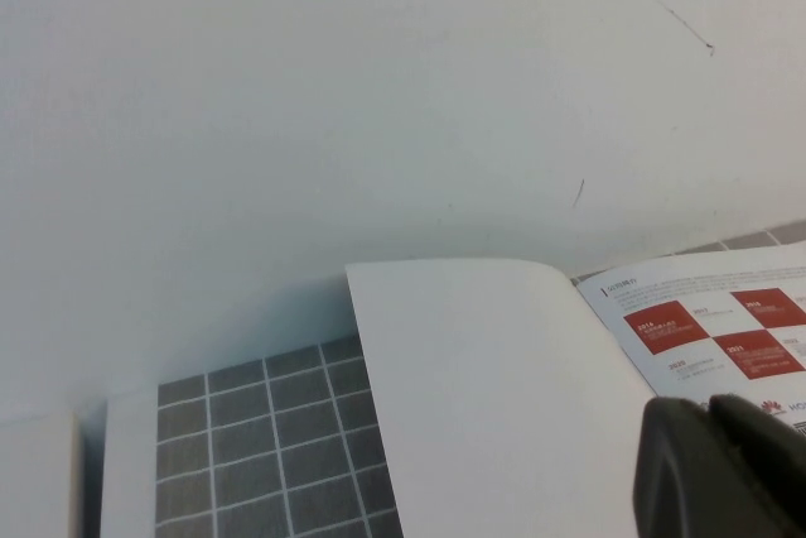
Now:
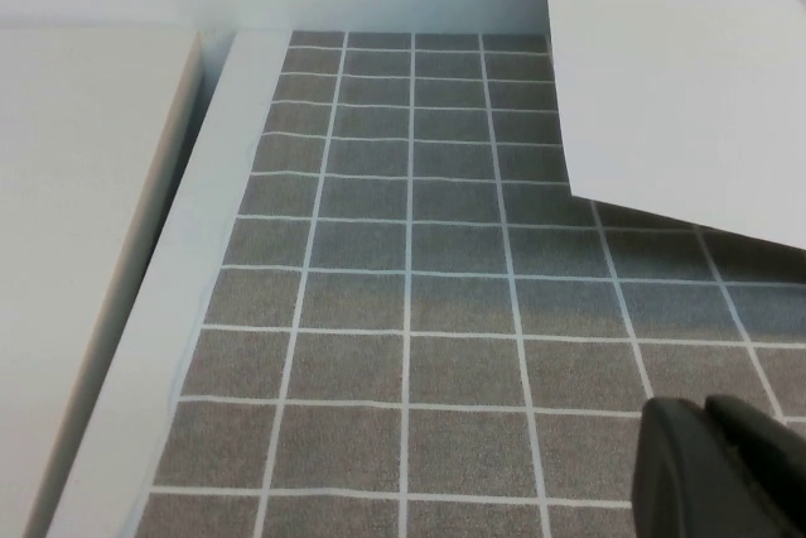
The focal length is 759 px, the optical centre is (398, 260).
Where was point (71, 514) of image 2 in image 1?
out of view
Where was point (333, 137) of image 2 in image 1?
[218, 507]
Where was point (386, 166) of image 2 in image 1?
[270, 528]
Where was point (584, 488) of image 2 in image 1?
out of view
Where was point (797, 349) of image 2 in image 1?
out of view
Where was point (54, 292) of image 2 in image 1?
out of view
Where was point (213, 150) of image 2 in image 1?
out of view
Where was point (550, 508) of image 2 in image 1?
out of view
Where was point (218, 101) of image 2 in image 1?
[109, 495]
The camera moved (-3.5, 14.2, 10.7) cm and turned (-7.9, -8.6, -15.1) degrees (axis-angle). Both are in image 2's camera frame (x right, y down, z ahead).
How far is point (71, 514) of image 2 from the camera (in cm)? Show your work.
In image 1: out of view, so can't triangulate
Depth ≈ 26.6 cm
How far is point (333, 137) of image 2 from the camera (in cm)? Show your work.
In image 1: (218, 507)
Lens distortion: small
With the camera's turn undone = (218, 507) rotated by (7.9, 8.6, 15.1) degrees = (296, 354)
Parallax in y = 354 - 137 = 217 px
Pixels from centre = 354 - 260 = 94 px
Depth = (focal length * move down - pixels from centre * move ahead) / parallax = (759 * 14.2 - 94 * 10.7) / 217 = (10777.8 - 1005.8) / 217 = 9772 / 217 = 45.0 cm
